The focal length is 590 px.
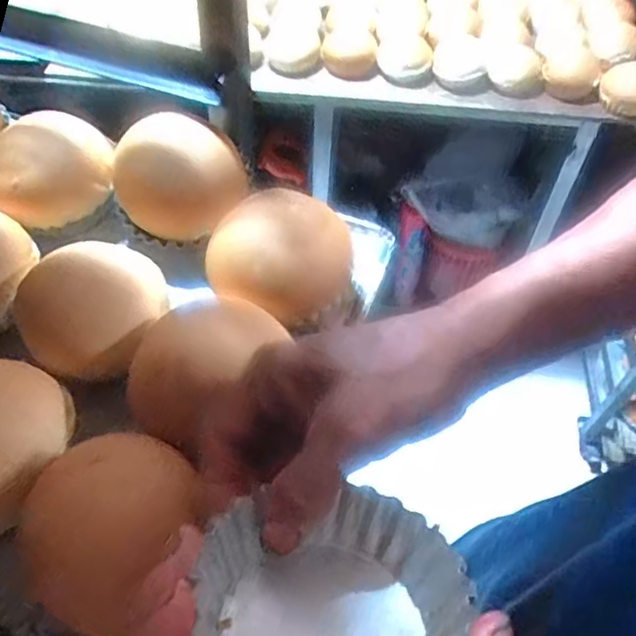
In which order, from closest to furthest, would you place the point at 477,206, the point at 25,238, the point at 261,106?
the point at 25,238
the point at 261,106
the point at 477,206

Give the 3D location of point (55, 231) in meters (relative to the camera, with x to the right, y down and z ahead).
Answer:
(-0.187, -0.062, 0.421)

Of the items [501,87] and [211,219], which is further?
[501,87]

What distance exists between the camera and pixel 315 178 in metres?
1.31

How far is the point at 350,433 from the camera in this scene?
0.23 metres

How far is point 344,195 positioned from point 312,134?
0.28 m

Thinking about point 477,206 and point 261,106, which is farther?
point 477,206

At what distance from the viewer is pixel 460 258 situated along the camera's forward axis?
146.9 cm

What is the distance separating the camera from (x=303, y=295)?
1.213 ft

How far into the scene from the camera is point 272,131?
1.18 meters

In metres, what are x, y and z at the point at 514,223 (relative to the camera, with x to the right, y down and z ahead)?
(0.446, -0.216, 1.348)

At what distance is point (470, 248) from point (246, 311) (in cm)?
118.8

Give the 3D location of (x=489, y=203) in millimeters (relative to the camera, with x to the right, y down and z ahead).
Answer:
(376, -250, 1299)

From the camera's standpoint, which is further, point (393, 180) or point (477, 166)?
point (393, 180)

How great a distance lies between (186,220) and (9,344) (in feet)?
0.46

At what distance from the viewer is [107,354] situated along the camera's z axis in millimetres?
351

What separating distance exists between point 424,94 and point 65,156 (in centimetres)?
76.7

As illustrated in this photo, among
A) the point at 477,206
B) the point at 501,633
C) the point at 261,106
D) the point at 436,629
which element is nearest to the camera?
the point at 501,633

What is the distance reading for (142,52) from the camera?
408 millimetres

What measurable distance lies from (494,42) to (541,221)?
1.617ft

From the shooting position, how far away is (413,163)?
124.9cm

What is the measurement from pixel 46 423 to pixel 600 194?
1.29 m

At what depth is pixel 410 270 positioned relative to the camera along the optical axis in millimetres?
1490
